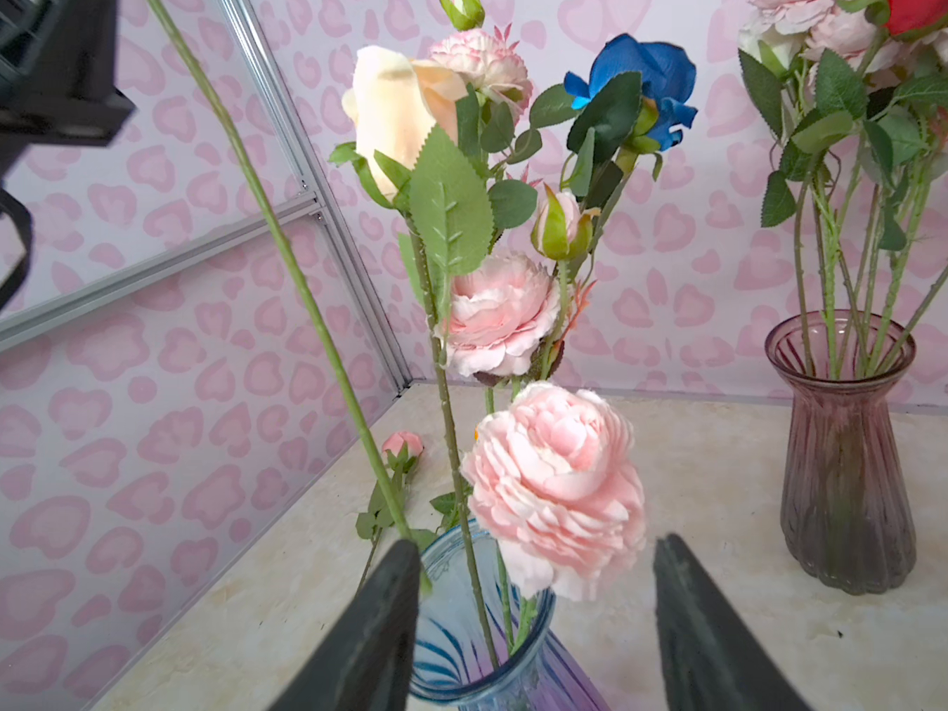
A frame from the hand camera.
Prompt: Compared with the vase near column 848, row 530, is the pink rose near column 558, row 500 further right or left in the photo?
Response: Left.

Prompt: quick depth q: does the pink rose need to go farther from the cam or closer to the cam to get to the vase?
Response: Farther.

